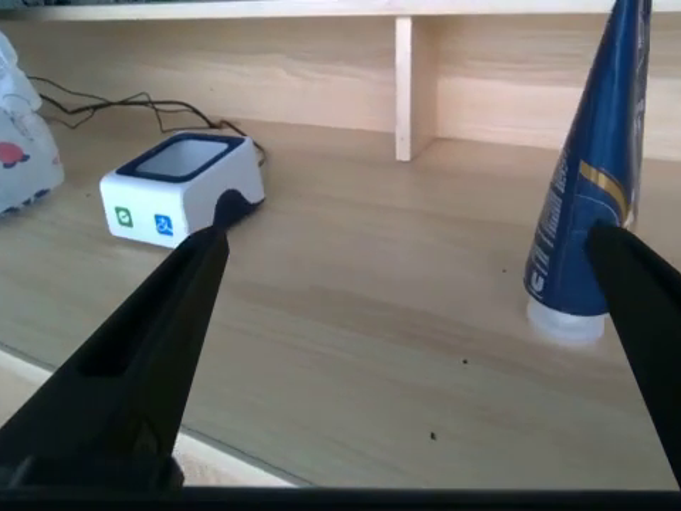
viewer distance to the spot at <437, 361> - 27 centimetres
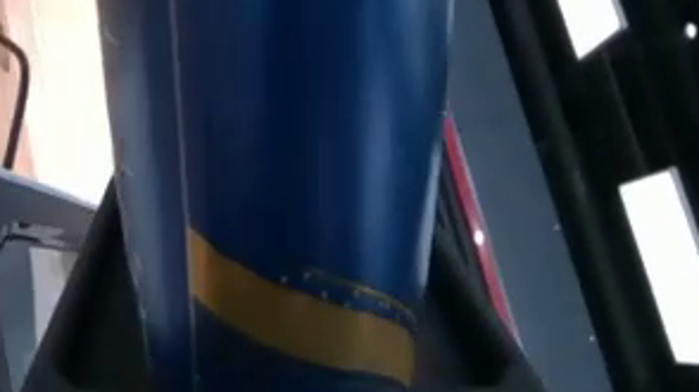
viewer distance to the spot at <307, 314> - 6 centimetres
